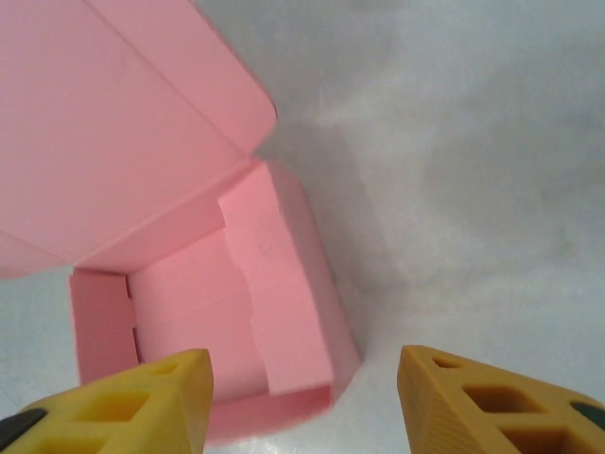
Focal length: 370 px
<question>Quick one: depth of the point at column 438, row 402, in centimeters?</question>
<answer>6.8 centimeters</answer>
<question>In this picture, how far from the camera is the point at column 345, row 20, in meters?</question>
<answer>0.207 meters</answer>
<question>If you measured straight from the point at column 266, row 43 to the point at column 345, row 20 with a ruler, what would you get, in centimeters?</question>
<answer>5.2 centimeters</answer>
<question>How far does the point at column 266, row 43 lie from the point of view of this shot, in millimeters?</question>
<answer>231 millimeters</answer>
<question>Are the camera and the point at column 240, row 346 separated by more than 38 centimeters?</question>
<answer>No</answer>
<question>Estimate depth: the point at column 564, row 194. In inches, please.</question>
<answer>6.0 inches</answer>
